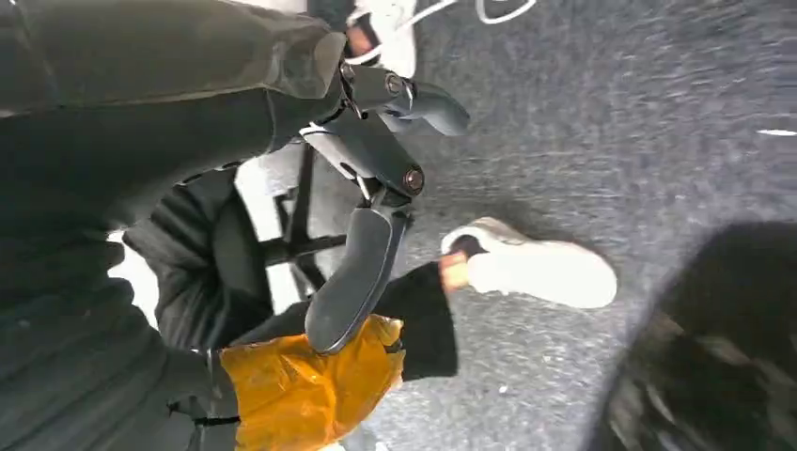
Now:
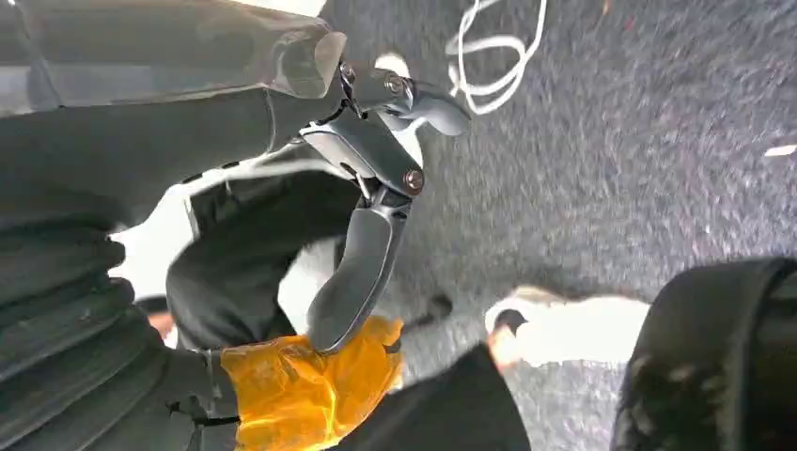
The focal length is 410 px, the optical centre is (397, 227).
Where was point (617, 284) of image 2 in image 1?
[578, 230]
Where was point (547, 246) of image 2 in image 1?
[521, 181]
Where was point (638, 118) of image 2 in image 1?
[652, 66]
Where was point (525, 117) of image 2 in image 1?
[535, 40]
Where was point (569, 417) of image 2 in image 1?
[498, 342]
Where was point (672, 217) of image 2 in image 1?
[651, 177]
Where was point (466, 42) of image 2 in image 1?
out of view
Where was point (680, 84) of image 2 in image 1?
[709, 36]
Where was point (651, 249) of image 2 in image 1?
[621, 204]
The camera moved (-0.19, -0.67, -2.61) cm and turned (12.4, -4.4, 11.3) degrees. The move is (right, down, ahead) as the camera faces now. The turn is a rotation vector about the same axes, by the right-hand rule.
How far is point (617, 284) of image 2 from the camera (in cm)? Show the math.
Same point in image 1: (578, 230)
Lens distortion: small
Corrected for the turn = (578, 230) rotated by (-12.4, 4.4, -11.3) degrees = (626, 280)
Shift in x = 626 - 617 = 9 px, too small to triangulate
Depth by eye: about 63.0 cm
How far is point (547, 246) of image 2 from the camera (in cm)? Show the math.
Same point in image 1: (521, 181)
Lens distortion: small
Corrected for the turn = (521, 181) rotated by (-12.4, 4.4, -11.3) degrees = (552, 242)
Shift in x = 552 - 547 = 5 px, too small to triangulate
Depth by eye: about 71.2 cm
